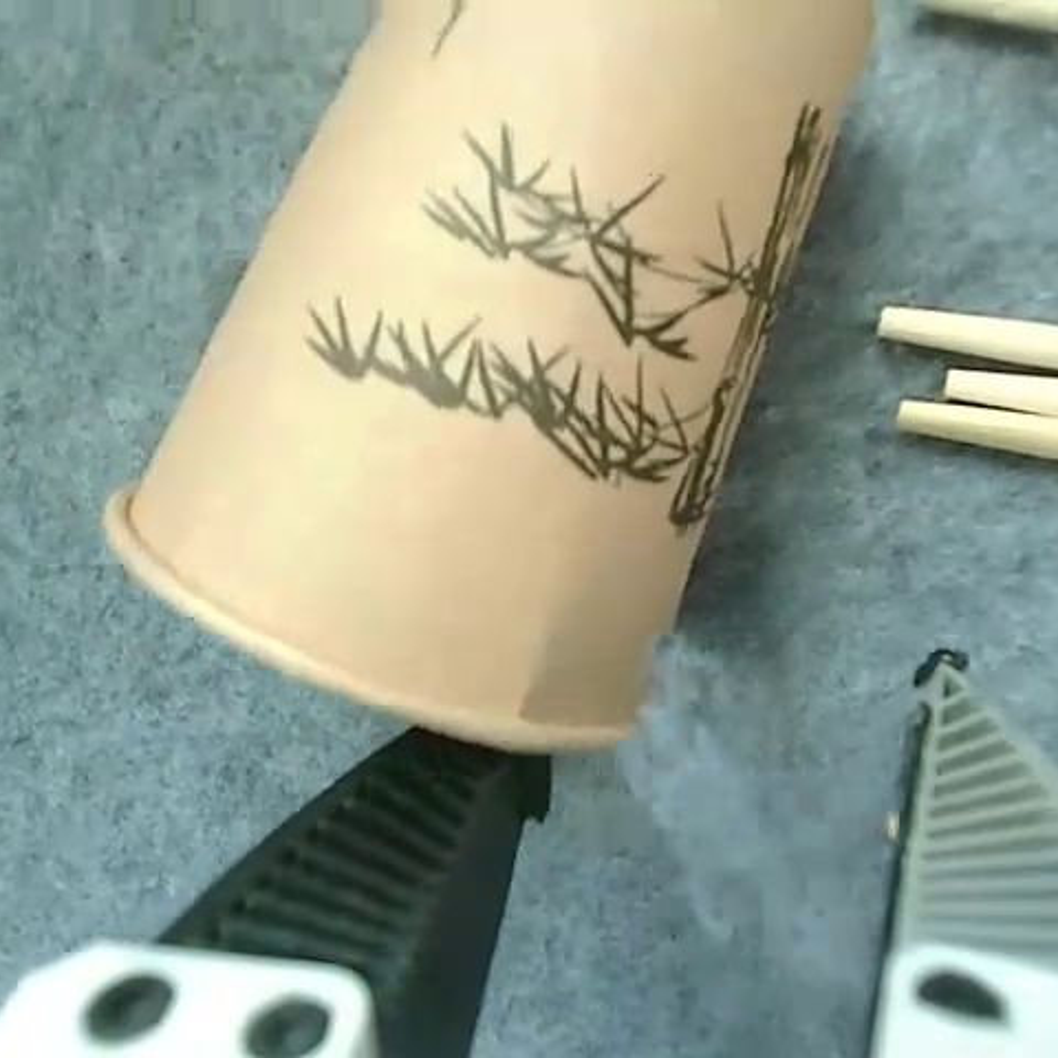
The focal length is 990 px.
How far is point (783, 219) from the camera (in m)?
0.110
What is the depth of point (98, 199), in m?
0.183
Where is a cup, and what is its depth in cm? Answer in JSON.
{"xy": [519, 355], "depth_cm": 10.0}
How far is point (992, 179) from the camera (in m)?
0.135
